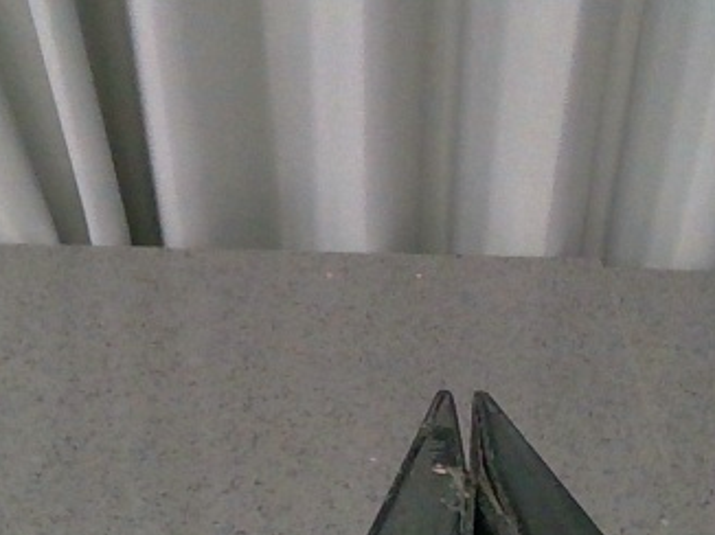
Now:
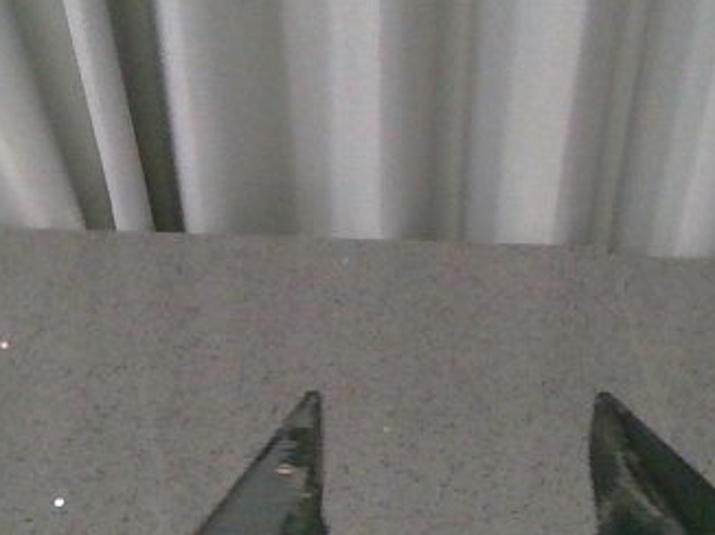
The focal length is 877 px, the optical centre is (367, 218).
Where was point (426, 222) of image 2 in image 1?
[414, 233]
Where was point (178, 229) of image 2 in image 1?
[156, 242]
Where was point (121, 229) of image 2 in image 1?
[96, 243]
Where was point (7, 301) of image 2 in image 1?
out of view
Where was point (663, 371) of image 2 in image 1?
[661, 393]
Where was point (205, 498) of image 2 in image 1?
out of view
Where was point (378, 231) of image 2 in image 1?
[363, 243]
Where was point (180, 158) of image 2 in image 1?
[157, 170]
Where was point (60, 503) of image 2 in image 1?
out of view
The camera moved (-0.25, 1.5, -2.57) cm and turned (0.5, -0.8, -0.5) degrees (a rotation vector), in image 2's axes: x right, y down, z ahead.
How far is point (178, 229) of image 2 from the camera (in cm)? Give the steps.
Same point in image 1: (156, 242)
Lens distortion: small
Corrected for the turn = (156, 242) rotated by (-0.5, 0.8, 0.5) degrees = (169, 248)
Shift in y = 248 - 229 = 19 px
Pixels from centre = 248 - 218 = 30 px
Depth = (focal length * move down - pixels from centre * move ahead) / shift = (877 * 1.5 - 30 * (-2.57)) / 19 = (1315.5 - (-77.1)) / 19 = 1392.6 / 19 = 73.3 cm
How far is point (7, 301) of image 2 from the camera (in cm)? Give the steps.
Same point in image 1: out of view, so can't triangulate
Estimated depth: about 60.8 cm
